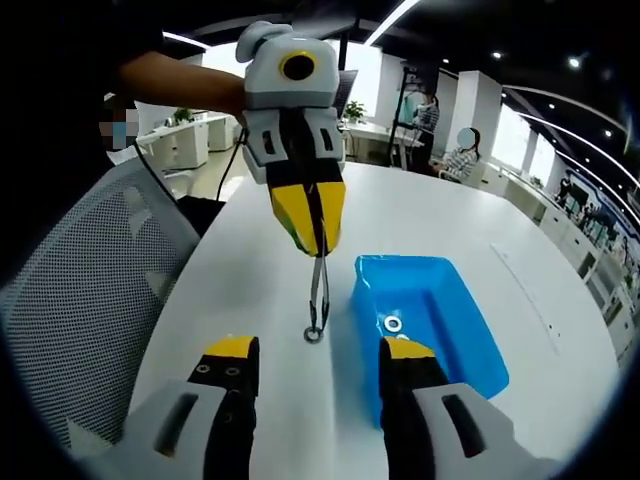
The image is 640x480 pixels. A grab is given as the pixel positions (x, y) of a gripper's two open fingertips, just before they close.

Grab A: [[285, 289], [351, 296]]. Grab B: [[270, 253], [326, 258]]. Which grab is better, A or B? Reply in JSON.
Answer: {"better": "A", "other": "misses"}

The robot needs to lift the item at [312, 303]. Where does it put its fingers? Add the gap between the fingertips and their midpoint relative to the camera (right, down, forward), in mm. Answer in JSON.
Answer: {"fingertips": [[282, 288], [355, 300]], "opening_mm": 60, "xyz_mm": [-2, 40, 164]}

